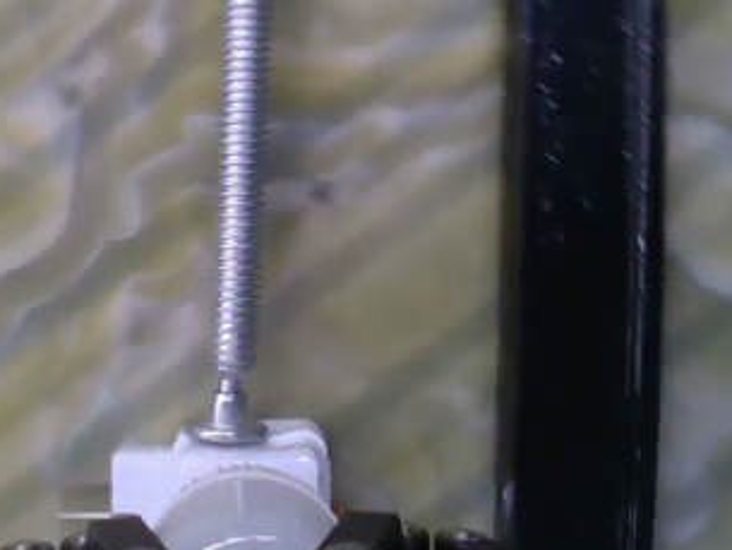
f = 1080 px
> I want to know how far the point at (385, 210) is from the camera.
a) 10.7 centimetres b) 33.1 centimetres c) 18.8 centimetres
b
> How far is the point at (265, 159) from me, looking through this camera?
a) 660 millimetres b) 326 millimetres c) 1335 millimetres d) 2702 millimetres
b
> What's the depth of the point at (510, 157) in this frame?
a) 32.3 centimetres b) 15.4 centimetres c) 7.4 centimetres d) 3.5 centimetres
a
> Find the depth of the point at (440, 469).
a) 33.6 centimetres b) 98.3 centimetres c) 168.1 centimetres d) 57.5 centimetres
a
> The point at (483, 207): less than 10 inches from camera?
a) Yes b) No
b
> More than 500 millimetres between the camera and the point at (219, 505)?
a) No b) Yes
a
